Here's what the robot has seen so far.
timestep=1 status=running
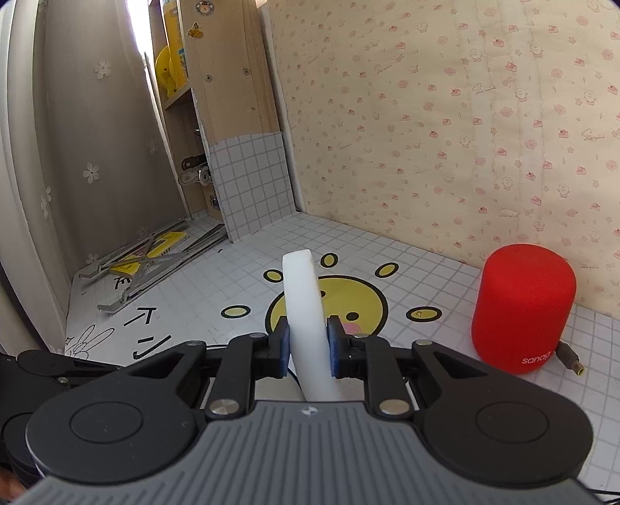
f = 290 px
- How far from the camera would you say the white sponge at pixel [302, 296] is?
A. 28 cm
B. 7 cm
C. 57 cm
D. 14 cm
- D
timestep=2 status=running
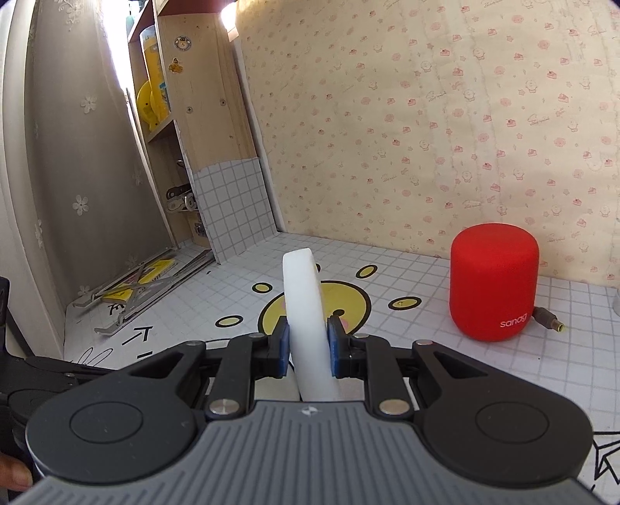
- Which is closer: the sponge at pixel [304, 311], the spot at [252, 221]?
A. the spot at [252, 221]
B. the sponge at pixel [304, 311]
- B
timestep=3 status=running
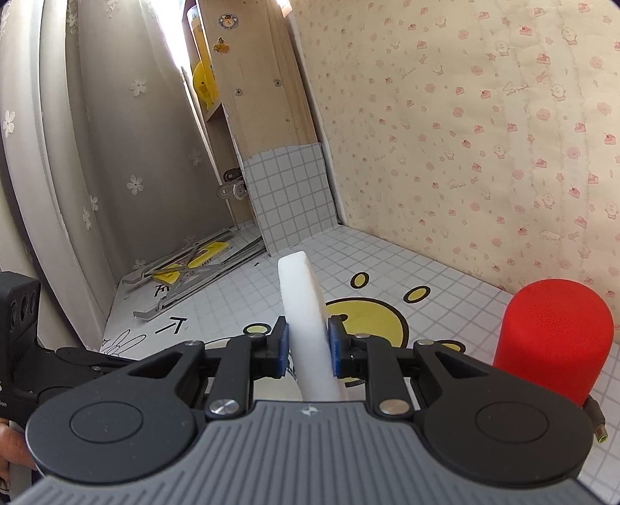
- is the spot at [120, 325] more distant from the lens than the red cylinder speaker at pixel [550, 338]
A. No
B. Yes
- B
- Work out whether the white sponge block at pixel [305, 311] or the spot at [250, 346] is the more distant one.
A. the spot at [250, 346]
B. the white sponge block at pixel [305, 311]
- B
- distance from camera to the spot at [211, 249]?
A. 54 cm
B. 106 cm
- A
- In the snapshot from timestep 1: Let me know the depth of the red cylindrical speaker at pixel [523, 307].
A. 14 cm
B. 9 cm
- A
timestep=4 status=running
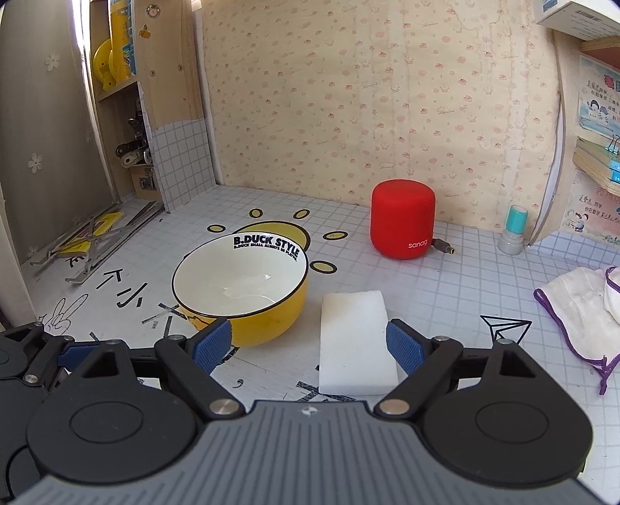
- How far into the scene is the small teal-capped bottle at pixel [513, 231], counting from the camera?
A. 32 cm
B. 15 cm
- A
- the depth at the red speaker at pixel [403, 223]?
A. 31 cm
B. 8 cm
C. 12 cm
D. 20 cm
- A
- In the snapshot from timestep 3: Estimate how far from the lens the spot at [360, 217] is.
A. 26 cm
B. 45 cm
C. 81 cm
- B
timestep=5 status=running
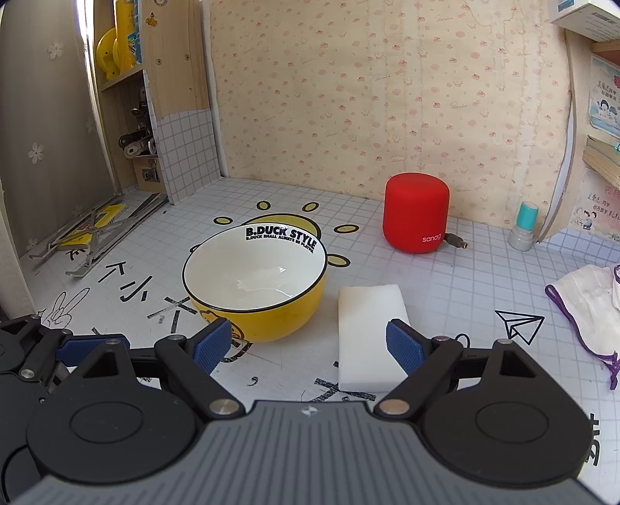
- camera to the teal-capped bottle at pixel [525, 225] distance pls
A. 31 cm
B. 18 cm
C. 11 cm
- A
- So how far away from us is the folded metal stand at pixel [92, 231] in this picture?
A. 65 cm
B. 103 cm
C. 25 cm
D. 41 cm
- D
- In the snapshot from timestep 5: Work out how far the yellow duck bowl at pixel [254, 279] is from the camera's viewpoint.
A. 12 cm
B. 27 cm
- B
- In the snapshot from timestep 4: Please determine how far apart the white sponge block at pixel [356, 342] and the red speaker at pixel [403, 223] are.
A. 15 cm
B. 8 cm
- A
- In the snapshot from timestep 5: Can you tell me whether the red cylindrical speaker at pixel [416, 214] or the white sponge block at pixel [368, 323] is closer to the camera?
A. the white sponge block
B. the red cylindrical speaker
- A
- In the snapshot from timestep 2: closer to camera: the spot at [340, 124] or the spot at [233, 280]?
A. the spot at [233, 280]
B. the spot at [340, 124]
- B
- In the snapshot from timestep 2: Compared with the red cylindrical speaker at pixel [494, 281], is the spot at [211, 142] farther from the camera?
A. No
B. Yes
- B
